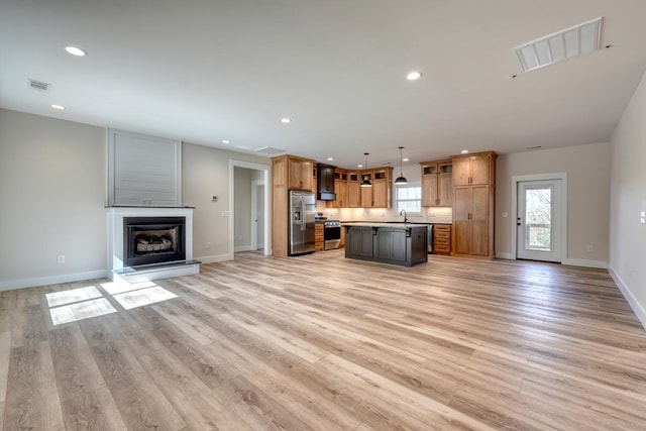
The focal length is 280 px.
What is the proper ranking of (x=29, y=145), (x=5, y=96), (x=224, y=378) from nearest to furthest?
1. (x=224, y=378)
2. (x=5, y=96)
3. (x=29, y=145)

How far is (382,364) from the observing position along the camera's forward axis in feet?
7.27

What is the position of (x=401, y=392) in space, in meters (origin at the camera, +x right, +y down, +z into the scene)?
(0.52, 1.17, 1.88)

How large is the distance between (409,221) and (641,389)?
7328 millimetres

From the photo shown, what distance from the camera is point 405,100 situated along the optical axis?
3.82 meters

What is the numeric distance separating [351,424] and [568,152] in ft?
25.7

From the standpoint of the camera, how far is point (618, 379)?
6.64 feet

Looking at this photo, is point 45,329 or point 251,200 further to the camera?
point 251,200

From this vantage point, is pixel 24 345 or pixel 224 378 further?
pixel 24 345

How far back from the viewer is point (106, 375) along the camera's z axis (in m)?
2.08

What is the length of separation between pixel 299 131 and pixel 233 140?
5.26 ft

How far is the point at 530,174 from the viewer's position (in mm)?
6996

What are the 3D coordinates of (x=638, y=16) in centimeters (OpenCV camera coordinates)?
(241, -152, 216)

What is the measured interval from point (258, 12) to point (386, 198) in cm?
784

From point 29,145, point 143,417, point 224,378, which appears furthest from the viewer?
point 29,145

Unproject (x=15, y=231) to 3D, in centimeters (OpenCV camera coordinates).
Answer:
(-474, 25, 436)

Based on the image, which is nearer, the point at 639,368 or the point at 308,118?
the point at 639,368

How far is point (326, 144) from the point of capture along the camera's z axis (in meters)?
6.40

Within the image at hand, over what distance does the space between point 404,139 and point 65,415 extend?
5.98 meters

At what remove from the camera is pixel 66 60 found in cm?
285

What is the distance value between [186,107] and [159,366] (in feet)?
11.2

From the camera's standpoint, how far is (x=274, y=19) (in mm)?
2225

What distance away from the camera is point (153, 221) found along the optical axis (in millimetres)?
5312
